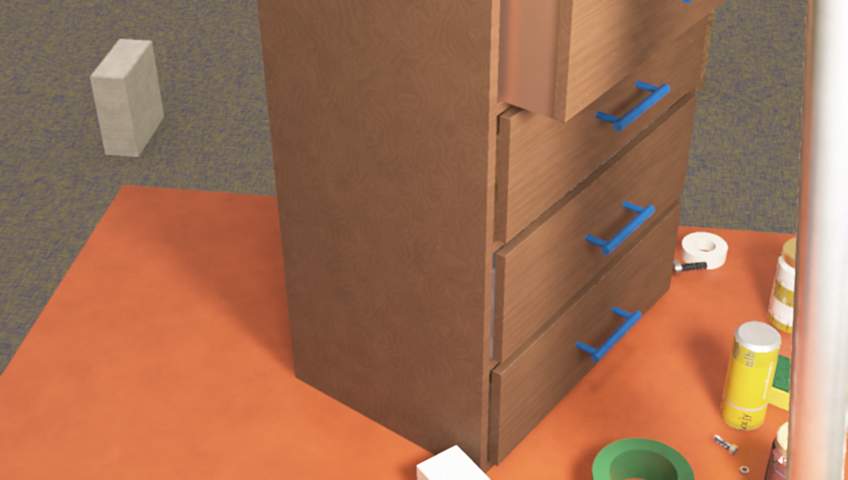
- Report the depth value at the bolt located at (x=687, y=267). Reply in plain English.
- 1.68 metres from the camera.
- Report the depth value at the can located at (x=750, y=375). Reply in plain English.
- 1.38 metres from the camera.
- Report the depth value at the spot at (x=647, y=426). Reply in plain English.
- 1.44 metres from the camera.
